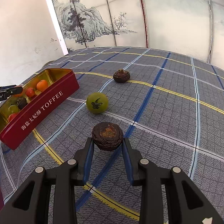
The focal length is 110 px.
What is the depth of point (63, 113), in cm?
20.9
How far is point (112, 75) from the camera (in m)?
0.283
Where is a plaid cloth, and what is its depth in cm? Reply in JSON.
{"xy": [170, 116], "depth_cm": 15.9}
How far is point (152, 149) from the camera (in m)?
0.129
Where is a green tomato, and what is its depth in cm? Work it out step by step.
Pixel: (97, 102)
Edges: (86, 102), (108, 102)
Size in the image = 108 - 86 = 22 px
Real size: about 3.8 cm
Distance = focal length * real size / size in the image = 110 * 3.8 / 22 = 19.0 cm
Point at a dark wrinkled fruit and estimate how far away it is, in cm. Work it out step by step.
Pixel: (107, 136)
Edges: (91, 134), (122, 138)
Size in the image = sqrt((122 - 91)^2 + (138 - 134)^2) = 31 px
Real size: about 3.4 cm
Distance = focal length * real size / size in the image = 110 * 3.4 / 31 = 12.1 cm
